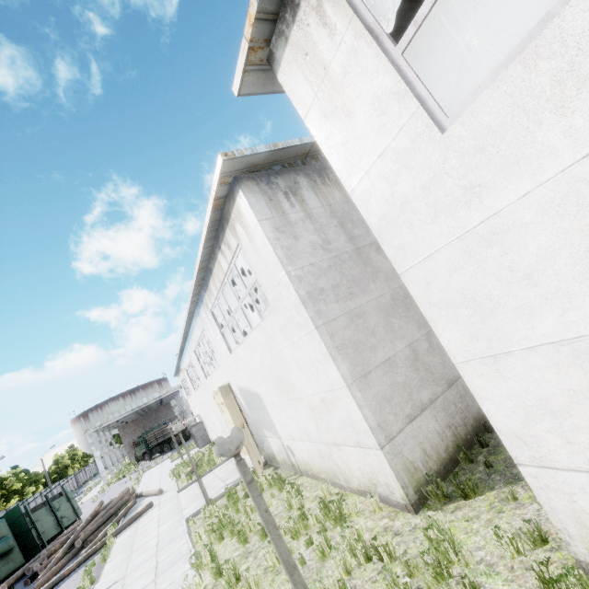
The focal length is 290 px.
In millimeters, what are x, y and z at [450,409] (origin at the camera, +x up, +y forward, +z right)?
(-2632, 6766, 3584)

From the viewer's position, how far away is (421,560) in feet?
14.3

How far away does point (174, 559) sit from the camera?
29.3 ft

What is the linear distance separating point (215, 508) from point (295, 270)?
9.78m

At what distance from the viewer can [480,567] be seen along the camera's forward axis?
13.1 ft

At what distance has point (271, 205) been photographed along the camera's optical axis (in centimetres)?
704

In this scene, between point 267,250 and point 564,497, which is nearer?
point 564,497

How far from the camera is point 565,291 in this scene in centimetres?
261

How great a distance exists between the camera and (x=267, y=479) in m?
11.2

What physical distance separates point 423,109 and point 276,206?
4.40 meters

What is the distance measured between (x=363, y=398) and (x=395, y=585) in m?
2.73

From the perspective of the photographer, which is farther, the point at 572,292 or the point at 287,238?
the point at 287,238

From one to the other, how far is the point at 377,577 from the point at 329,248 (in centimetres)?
617

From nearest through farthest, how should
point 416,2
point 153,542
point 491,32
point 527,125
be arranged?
point 527,125 < point 416,2 < point 491,32 < point 153,542

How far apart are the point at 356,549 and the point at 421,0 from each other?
32.7 ft

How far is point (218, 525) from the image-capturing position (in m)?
9.09

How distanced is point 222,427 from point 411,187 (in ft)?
68.1

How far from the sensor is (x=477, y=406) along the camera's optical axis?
23.3 ft

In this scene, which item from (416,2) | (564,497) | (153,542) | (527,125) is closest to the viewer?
(527,125)

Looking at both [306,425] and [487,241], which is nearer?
[487,241]

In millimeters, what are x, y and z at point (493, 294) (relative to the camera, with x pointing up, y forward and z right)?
(5, 3109, 2104)

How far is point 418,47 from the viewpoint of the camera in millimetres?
6711

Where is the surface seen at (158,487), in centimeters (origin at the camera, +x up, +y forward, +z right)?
(-1363, 2081, -959)
